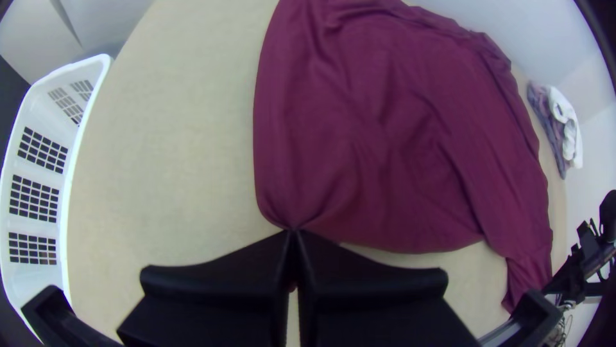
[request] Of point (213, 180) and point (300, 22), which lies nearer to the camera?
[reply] Point (213, 180) is closer to the camera.
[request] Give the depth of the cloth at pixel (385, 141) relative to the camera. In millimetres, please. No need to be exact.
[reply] Roughly 211 millimeters from the viewpoint.
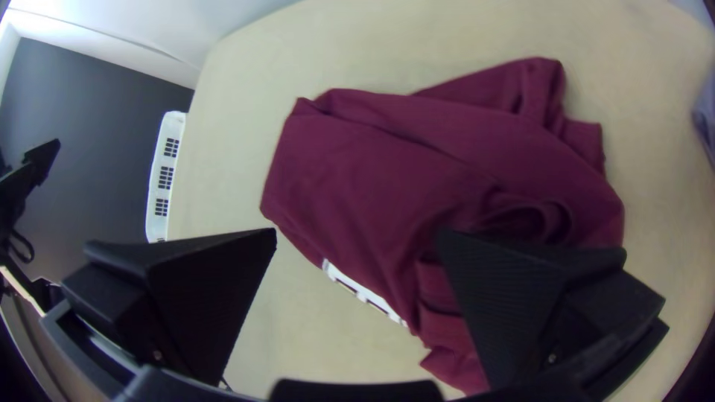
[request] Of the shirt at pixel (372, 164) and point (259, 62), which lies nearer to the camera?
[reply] The shirt at pixel (372, 164) is closer to the camera.
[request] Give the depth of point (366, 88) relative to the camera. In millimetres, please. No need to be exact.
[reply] Roughly 248 millimeters from the viewpoint.
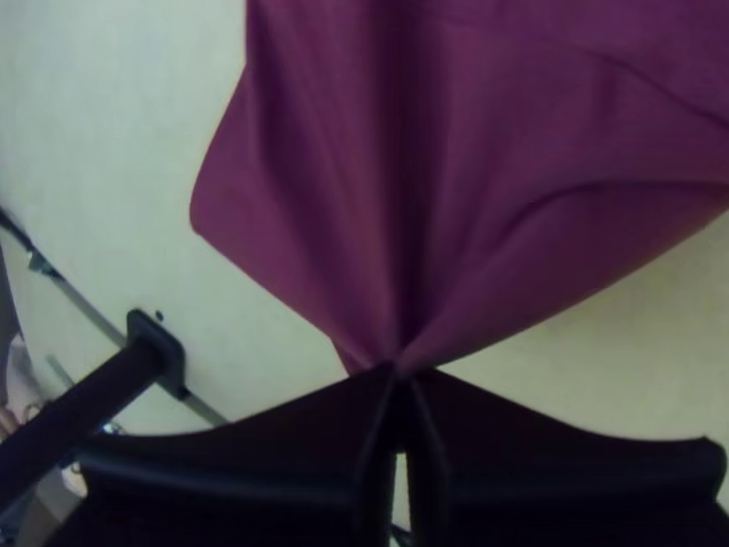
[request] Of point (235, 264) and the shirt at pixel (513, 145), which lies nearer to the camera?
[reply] The shirt at pixel (513, 145) is closer to the camera.
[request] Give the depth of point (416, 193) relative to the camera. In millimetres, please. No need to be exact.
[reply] Roughly 136 millimeters from the viewpoint.
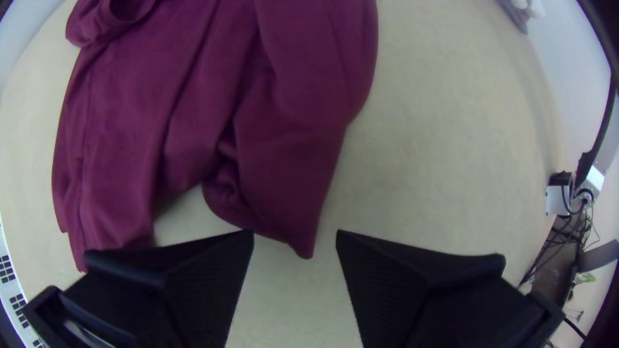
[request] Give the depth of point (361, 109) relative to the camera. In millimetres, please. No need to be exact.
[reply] Roughly 154 millimeters from the viewpoint.
